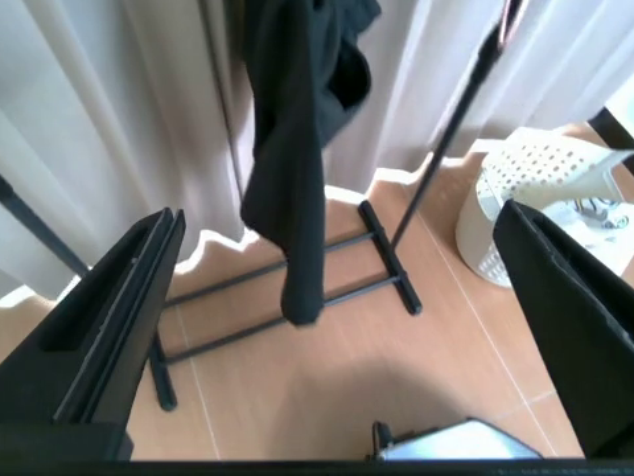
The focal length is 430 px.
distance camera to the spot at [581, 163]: 4.2 ft
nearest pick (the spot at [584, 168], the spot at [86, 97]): the spot at [86, 97]
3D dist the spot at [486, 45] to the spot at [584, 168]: 2.6 ft
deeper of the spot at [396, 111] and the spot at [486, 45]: the spot at [396, 111]
